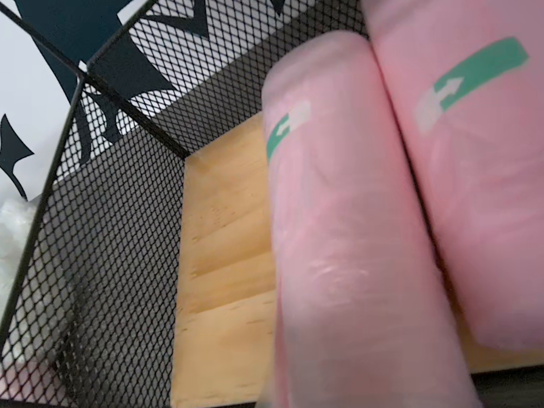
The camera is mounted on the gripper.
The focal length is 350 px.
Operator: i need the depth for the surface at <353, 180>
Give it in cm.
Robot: Around 10.5 cm.
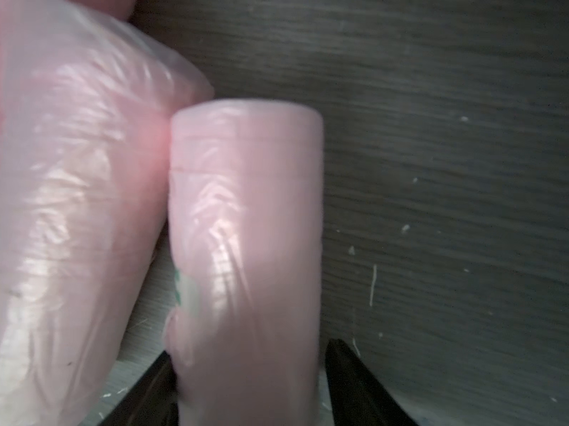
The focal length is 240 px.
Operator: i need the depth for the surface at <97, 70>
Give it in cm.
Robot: Around 5.7 cm.
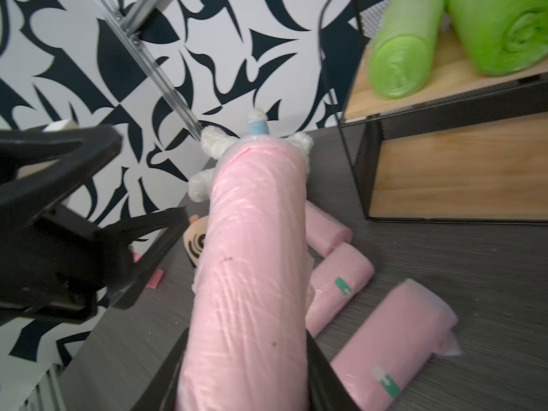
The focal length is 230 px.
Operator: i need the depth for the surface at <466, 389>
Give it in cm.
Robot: Around 21.4 cm.
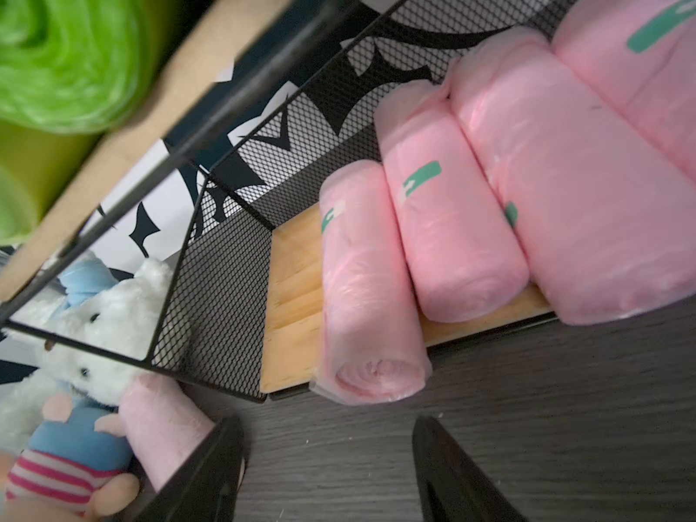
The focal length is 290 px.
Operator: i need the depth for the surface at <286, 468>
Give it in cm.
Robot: Around 18.5 cm.
